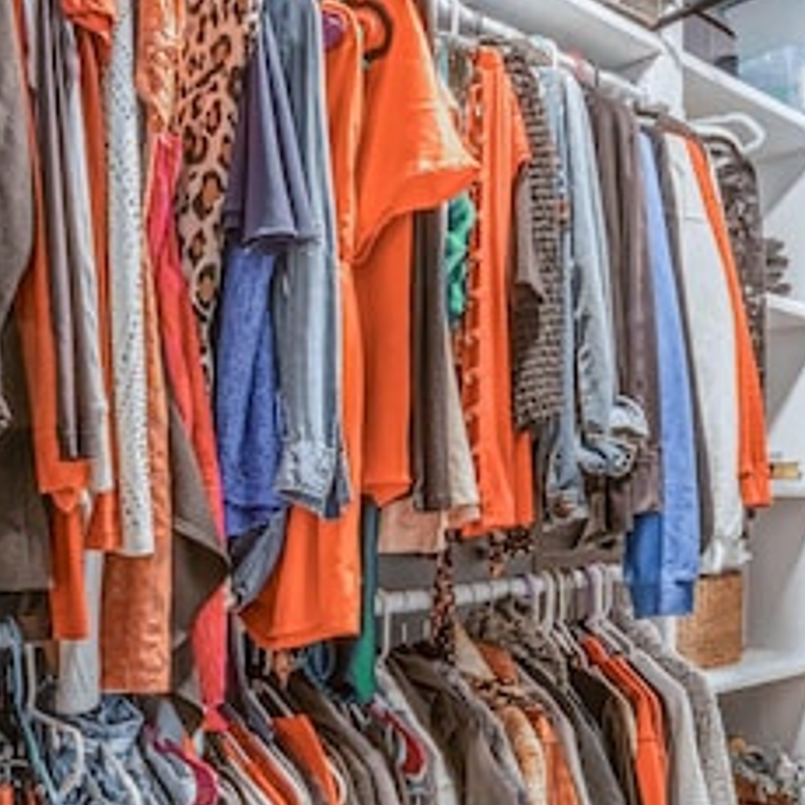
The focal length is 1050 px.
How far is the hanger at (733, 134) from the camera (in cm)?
216.2
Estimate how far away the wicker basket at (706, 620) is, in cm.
221.1
